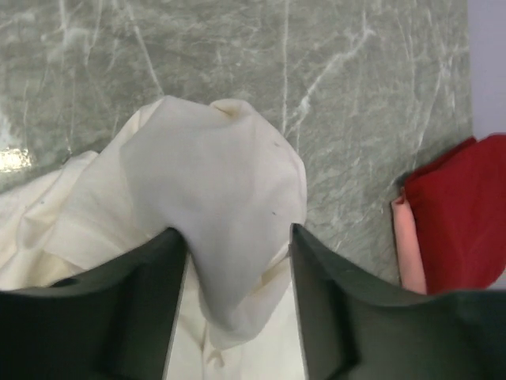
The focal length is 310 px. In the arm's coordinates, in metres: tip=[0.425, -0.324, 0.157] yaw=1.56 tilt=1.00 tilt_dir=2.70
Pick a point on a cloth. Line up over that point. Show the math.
Cloth: at (225, 164)
Going straight down, the gripper lands at: (216, 223)
Gap right in the image ~ 0.011 m
Gap up in the image ~ 0.034 m
Image right, in the arm's axes = (cos(yaw), sin(yaw)) = (cos(1.56), sin(1.56)) = (0.011, 1.000)
Image up, in the arm's axes = (-sin(yaw), cos(yaw)) = (-1.000, 0.011)
Move = gap right * image right + gap up * image up = 0.011 * (0.011, 1.000) + 0.034 * (-1.000, 0.011) = (-0.034, 0.011) m
Goal = tip + move = (0.425, -0.324) + (-0.034, 0.011) = (0.391, -0.313) m
Length of the move = sqrt((-0.034)**2 + 0.011**2) = 0.036 m
Lined up before the move (within 0.02 m)? 0.036 >= 0.02, so no
